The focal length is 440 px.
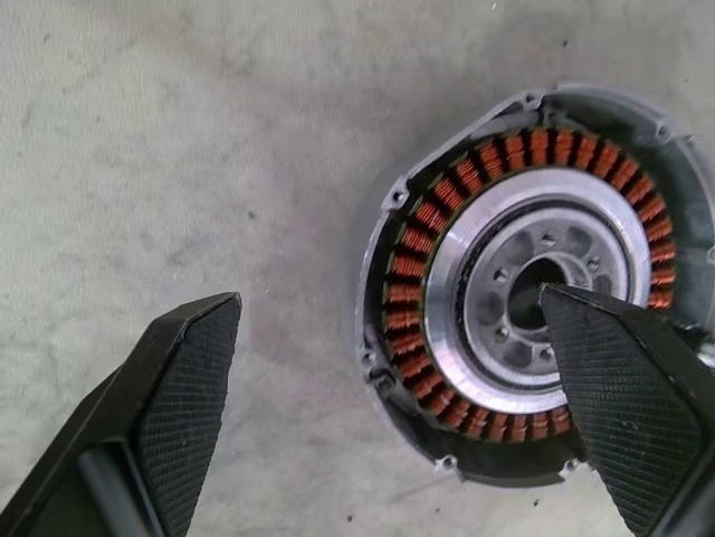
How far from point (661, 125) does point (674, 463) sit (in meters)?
0.094

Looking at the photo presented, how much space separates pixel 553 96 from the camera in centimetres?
11.3

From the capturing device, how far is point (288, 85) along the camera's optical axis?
4.43 inches

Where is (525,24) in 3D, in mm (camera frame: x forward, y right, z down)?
(125, 49, -69)

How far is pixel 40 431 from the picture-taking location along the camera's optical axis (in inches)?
4.57

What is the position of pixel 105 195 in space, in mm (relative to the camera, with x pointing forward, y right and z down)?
(110, -63, -18)

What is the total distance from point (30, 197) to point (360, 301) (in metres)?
0.085

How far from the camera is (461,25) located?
12.0 centimetres

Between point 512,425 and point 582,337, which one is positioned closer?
point 582,337

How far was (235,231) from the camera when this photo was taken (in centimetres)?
11.8

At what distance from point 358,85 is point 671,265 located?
100mm

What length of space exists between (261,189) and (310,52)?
0.121ft

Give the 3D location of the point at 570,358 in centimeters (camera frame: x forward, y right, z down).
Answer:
(9.0, 4.4, 1.9)

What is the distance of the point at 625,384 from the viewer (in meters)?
0.072

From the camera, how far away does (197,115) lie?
0.363 ft

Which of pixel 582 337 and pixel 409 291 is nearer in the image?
pixel 582 337

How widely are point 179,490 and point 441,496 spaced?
0.346 feet

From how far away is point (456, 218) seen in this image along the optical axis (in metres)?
0.108

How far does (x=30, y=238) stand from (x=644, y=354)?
133 millimetres

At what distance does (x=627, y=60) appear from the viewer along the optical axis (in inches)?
5.29
